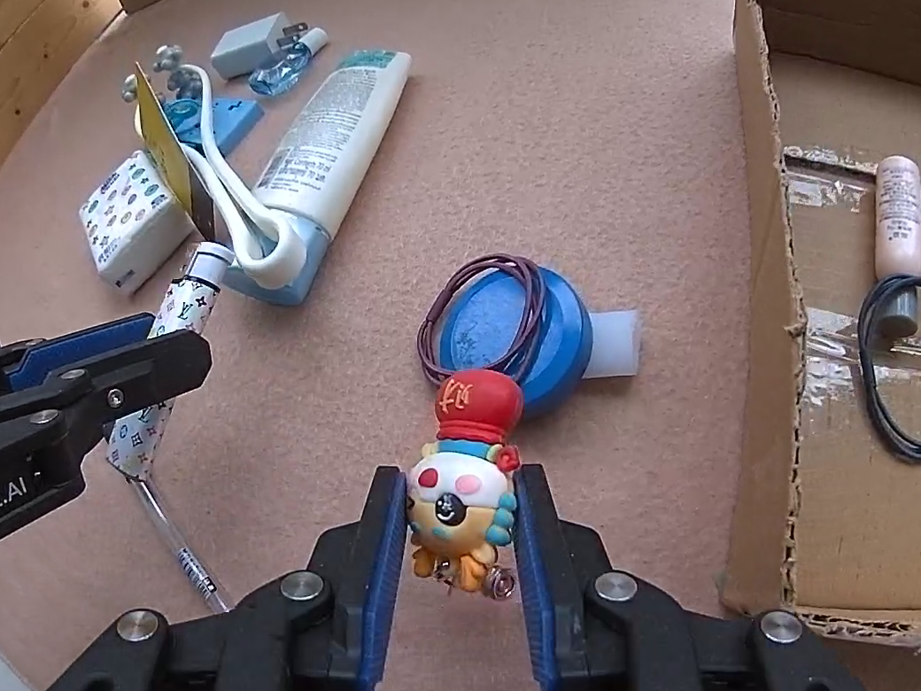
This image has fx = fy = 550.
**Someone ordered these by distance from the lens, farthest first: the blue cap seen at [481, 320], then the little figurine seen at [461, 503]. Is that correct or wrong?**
Correct

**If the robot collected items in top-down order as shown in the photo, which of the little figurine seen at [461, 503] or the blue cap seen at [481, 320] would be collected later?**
The little figurine

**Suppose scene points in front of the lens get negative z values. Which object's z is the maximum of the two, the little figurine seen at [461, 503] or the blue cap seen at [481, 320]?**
The little figurine

